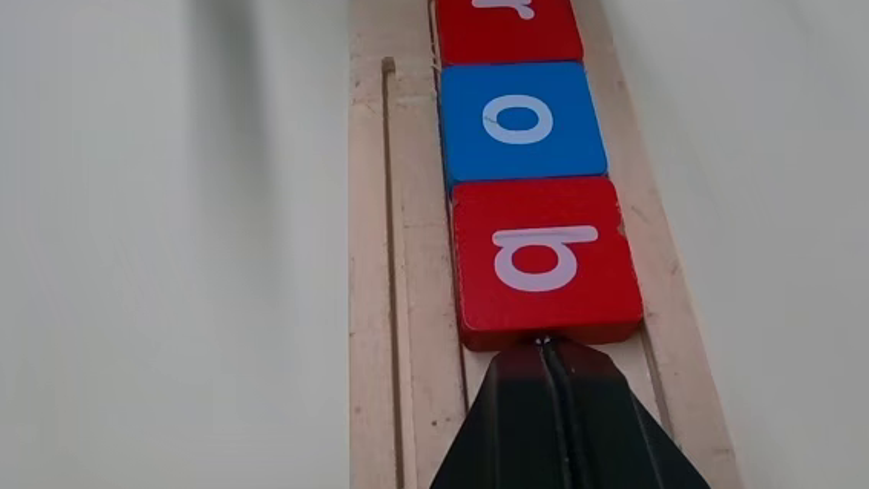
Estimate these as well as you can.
For a 5 centimetres opening, is the blue tile narrow enough? Write 1 for yes and 0 for no.
1
